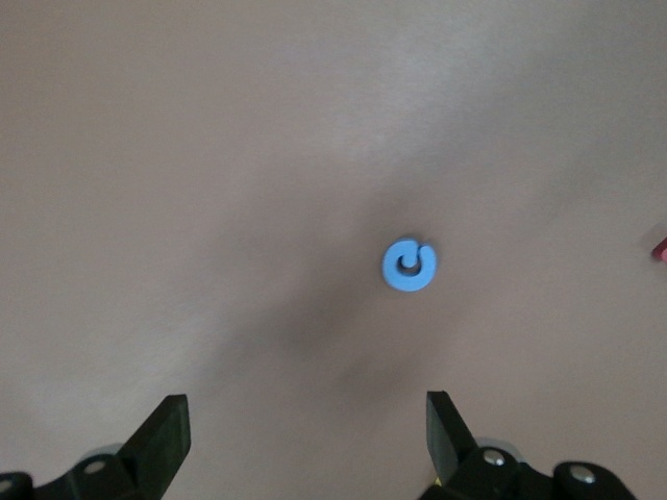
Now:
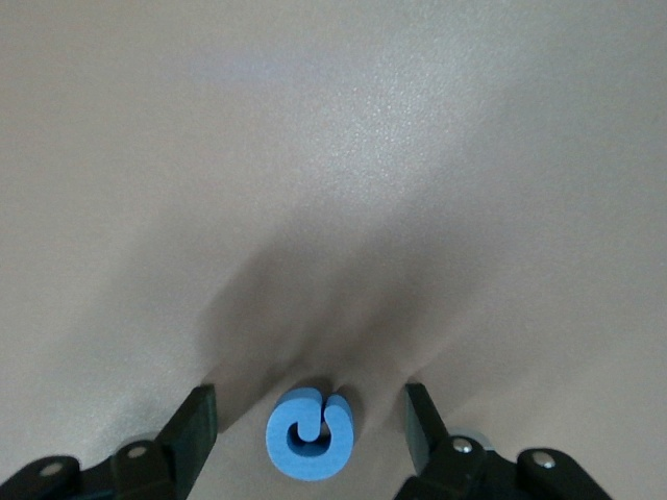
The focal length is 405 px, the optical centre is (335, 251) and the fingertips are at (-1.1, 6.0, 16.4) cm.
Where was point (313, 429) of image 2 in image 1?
[412, 259]
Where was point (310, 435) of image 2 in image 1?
[409, 263]
